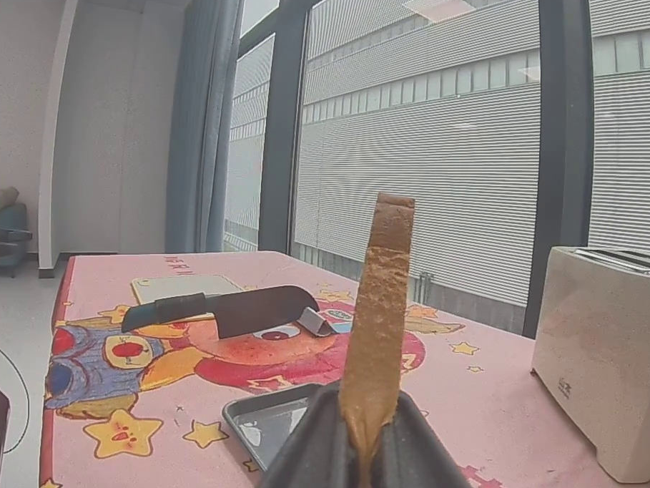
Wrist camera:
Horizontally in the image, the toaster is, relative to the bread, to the right.
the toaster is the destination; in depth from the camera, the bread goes farther
